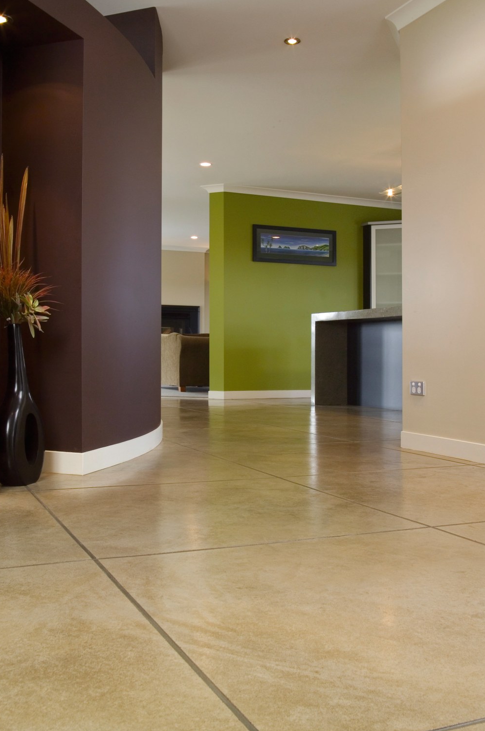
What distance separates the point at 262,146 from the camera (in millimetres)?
6423

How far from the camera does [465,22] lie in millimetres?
3323

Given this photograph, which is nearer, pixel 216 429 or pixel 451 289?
pixel 451 289

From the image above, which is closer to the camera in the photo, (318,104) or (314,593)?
(314,593)

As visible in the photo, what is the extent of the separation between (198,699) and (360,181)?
742cm

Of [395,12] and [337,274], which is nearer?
[395,12]

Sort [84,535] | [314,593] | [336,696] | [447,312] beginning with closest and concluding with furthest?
[336,696], [314,593], [84,535], [447,312]

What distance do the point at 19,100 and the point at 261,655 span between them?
8.40 feet

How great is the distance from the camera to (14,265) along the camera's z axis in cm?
276

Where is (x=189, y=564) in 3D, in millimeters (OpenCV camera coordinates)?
(-120, 446, 1573)

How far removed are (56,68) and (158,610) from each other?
93.3 inches

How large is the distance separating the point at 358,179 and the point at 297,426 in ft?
12.9

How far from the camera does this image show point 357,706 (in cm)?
95

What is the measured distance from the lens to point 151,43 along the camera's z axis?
3726 mm

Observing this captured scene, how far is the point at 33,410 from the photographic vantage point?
8.54 ft

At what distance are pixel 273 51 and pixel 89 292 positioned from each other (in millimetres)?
2402

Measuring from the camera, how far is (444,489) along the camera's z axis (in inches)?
100

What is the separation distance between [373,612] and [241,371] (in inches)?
261

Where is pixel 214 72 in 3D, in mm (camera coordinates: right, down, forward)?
(-190, -2021, 4651)

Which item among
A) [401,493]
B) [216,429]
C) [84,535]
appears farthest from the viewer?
[216,429]

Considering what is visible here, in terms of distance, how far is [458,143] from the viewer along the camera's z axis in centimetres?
334

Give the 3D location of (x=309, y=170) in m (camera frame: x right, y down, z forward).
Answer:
(0.72, -2.08, 7.26)

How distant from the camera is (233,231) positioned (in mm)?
7866
